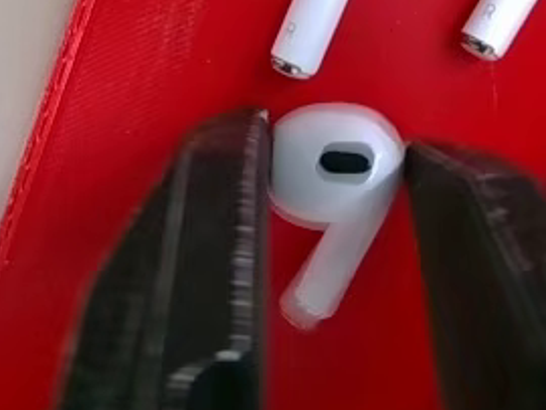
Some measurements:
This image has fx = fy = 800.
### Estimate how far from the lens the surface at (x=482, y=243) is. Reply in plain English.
Somewhere near 7.6 centimetres.

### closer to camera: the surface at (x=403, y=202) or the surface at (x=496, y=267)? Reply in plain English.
the surface at (x=496, y=267)

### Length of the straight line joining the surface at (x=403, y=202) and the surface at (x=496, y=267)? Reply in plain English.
Approximately 4.1 centimetres.

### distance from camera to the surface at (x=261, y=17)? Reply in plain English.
It's about 9.9 centimetres away.

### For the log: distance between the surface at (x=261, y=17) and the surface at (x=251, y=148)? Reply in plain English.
Somewhere around 2.1 centimetres.

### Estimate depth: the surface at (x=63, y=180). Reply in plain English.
Its depth is about 10.5 centimetres.

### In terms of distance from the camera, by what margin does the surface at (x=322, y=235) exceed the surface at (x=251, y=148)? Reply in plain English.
by 2.4 centimetres

